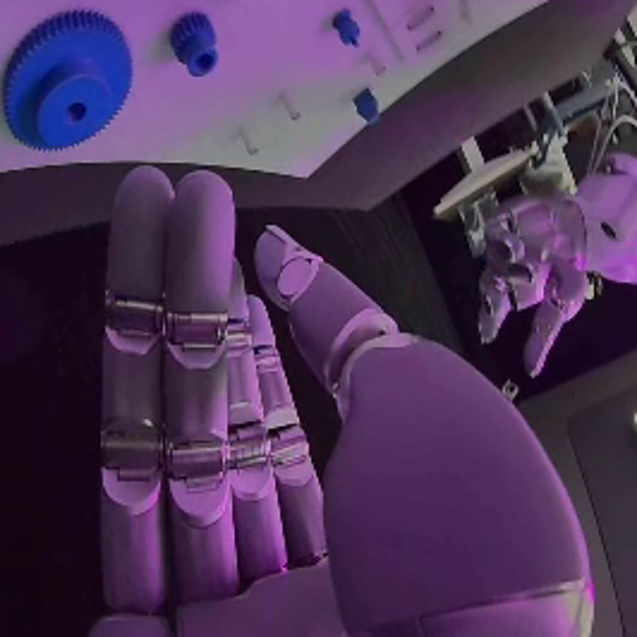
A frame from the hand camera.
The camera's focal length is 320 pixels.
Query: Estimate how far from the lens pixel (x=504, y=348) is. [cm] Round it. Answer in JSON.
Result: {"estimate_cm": 256}
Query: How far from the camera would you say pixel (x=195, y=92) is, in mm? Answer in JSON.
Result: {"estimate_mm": 177}
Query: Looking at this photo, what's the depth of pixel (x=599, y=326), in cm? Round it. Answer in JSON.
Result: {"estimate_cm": 209}
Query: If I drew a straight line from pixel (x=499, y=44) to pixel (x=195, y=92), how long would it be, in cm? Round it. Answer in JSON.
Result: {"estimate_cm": 33}
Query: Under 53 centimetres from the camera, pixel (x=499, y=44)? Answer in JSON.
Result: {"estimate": true}
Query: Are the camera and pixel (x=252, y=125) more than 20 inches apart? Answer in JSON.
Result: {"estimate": false}
